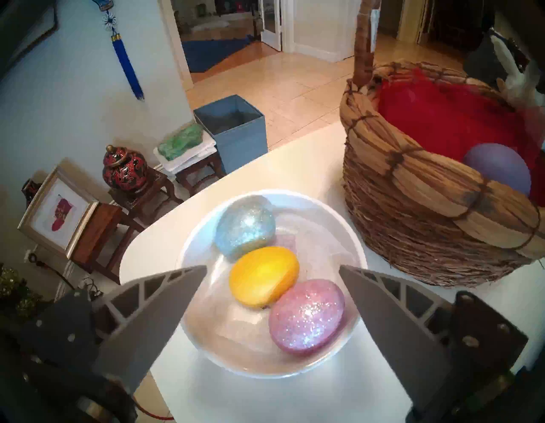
If I'm looking through this camera, how far away is the point at (297, 209)? In centimetres, please. Answer: 18.5
If I'm looking through this camera, how far away is the point at (149, 185)? In centimetres, please. Answer: 100.1
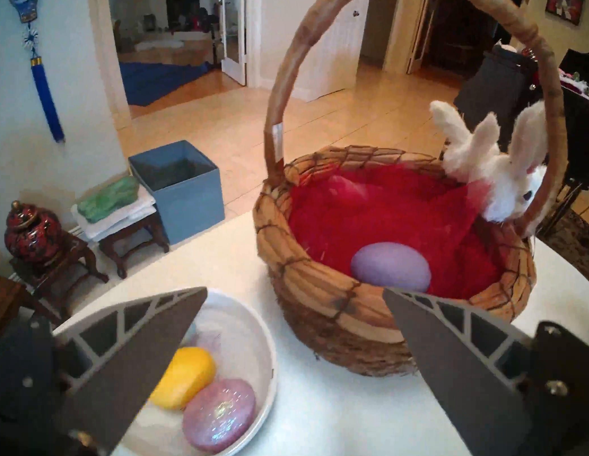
If I'm looking through this camera, how far away is the point at (509, 159)? In centimetres, please. Answer: 20.2
If I'm looking through this camera, how far away is the point at (80, 58)? In centimetres, please. Answer: 85.3
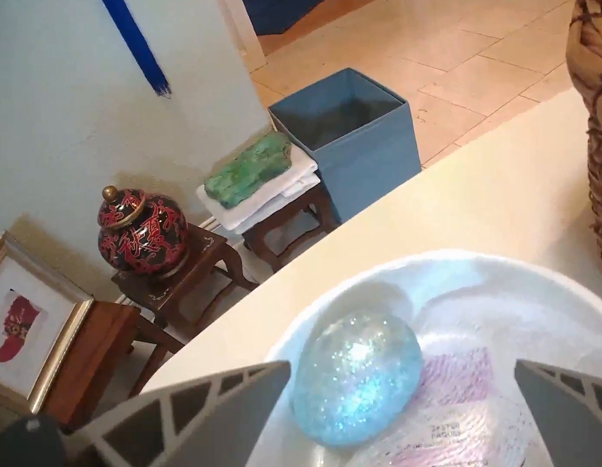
If I'm looking through this camera, how far away is the point at (531, 20)? In centimetres, please. Answer: 201.3
If I'm looking through this camera, how far away is the point at (217, 358)? In centimetres, please. Answer: 23.2
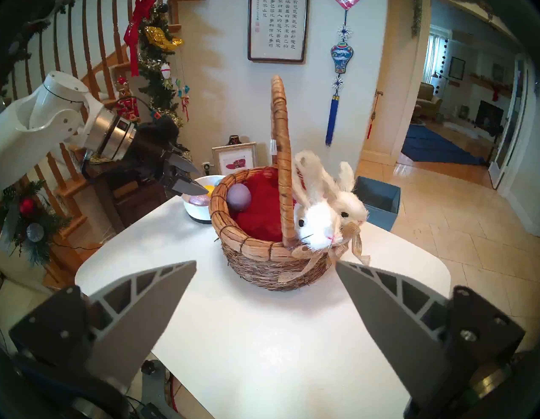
If I'm looking through this camera, how far away is the point at (186, 160)? In centimetres, please. Answer: 45.5
If I'm looking through this camera, how far away is the point at (261, 160)? In centimetres, please. Answer: 164.0
